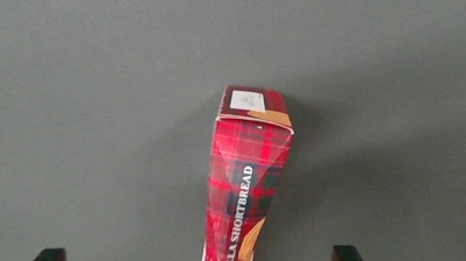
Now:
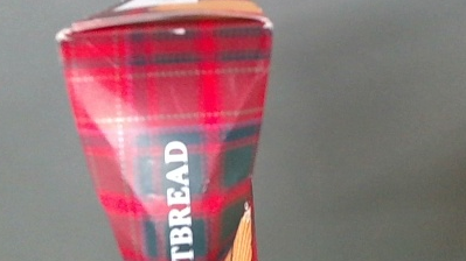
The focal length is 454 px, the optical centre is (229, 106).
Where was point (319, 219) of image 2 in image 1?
out of view
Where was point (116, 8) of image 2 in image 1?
moved
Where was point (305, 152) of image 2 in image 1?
[405, 168]
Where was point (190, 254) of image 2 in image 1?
moved
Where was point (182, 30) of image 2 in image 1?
moved
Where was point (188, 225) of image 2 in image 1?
moved
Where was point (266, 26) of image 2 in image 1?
moved
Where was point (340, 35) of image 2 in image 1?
out of view
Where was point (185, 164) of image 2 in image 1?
moved
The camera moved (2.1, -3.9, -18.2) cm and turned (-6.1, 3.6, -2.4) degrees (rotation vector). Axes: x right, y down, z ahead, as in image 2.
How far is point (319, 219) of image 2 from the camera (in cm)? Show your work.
In image 1: out of view, so can't triangulate
Estimated depth ≈ 56.5 cm
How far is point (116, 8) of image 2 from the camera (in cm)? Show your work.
In image 1: it moved, so can't triangulate
Estimated depth ≈ 8.6 cm
